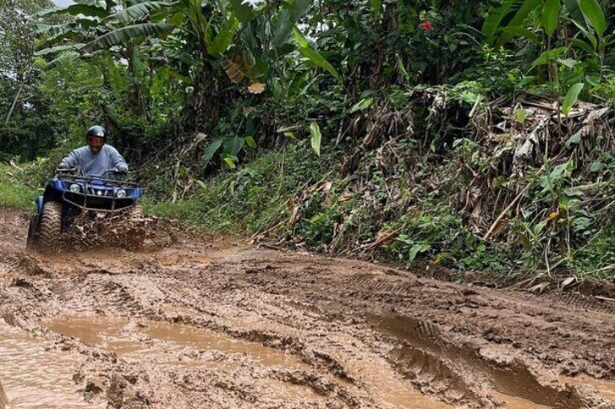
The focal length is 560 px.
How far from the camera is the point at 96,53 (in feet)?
43.5

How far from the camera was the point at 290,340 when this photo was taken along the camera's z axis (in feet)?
11.3

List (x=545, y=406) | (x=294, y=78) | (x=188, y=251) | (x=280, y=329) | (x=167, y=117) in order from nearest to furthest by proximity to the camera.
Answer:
(x=545, y=406), (x=280, y=329), (x=188, y=251), (x=294, y=78), (x=167, y=117)

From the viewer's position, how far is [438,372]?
2956 mm

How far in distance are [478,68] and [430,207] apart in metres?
2.90

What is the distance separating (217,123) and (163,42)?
2327 millimetres

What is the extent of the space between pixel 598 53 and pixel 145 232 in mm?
6412

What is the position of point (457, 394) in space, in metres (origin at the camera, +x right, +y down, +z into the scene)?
(0.72, 0.92, 2.72)

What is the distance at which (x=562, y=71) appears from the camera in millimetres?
7298

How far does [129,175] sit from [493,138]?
8760 millimetres

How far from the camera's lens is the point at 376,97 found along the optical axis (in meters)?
8.61

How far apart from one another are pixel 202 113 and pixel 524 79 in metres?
7.69

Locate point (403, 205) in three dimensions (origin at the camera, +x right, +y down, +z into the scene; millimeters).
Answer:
(1152, 14, 6666)

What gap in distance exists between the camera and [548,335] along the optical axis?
3448 mm

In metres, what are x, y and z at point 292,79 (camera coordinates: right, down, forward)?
(-0.33, -2.68, 11.85)

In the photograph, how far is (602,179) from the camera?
5.37 metres

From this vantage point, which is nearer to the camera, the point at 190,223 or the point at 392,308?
the point at 392,308

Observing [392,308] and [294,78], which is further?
[294,78]

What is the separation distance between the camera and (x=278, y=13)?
35.4ft

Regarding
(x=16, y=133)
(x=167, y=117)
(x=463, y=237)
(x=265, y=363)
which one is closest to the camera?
(x=265, y=363)

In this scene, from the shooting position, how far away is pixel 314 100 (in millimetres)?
9879

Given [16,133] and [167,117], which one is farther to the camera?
[16,133]

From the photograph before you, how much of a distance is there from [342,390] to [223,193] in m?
7.52
